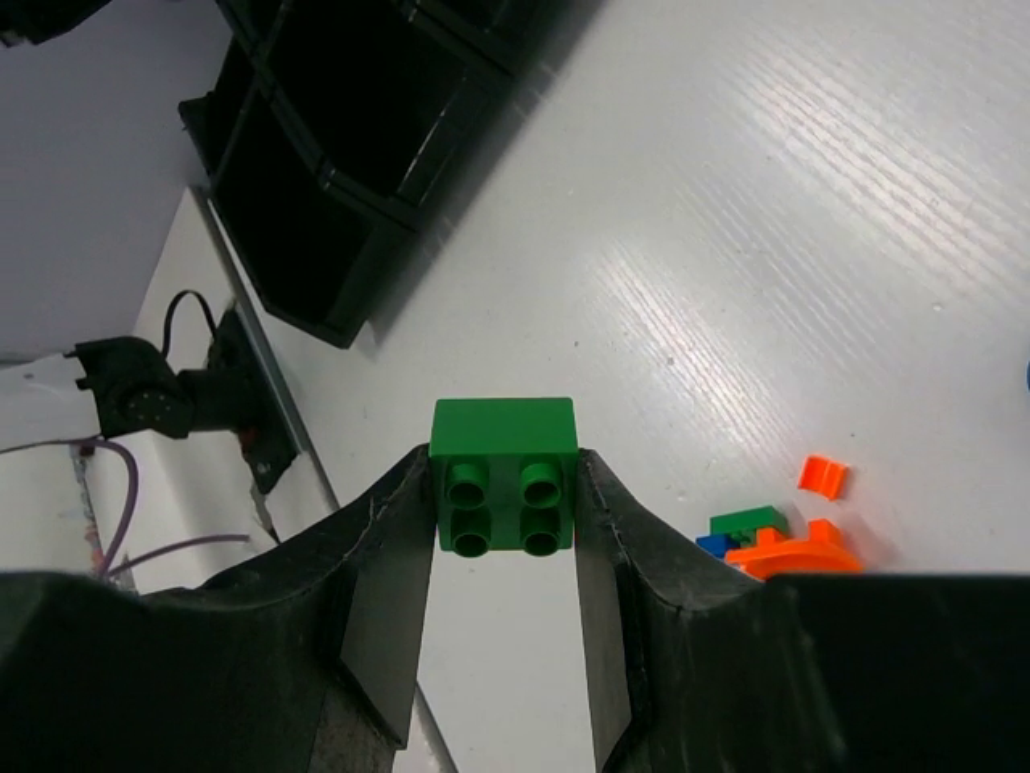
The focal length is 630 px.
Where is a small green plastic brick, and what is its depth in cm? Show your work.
Location: (502, 454)
Opposite edges: (503, 400), (506, 550)
Apparent size = √((506 − 503)² + (550 − 400)²) = 150 px
Physical size ≈ 3.5 cm
Depth = focal length × physical size ÷ apparent size = 630 × 3.5 ÷ 150 = 14.7 cm
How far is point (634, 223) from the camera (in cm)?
35.2
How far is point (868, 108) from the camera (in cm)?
27.3
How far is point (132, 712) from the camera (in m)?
0.04
